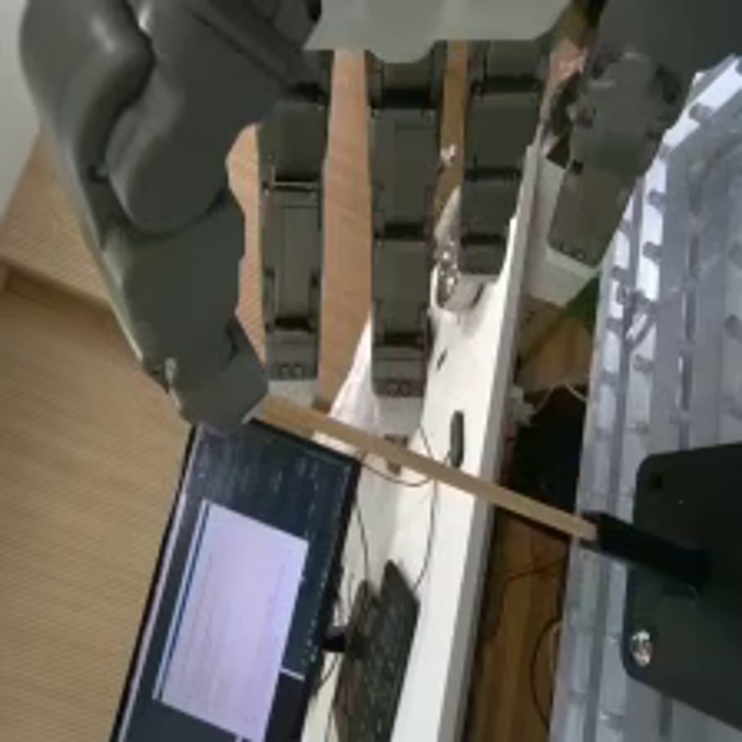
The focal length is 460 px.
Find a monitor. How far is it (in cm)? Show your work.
Position in the image: (236, 617)
Endpoints: (158, 574), (331, 619)
Apparent size = sqrt((331 - 158)**2 + (619 - 574)**2) = 179 px
Actual size ~ 32.6 cm
Depth = focal length * actual size / apparent size = 460 * 32.6 / 179 = 83.8 cm
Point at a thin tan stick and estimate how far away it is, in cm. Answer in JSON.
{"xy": [578, 528], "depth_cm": 16.7}
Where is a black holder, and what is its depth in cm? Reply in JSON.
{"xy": [684, 541], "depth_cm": 17.2}
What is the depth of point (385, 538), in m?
0.873
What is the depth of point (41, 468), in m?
2.341
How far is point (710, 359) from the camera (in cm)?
19.4
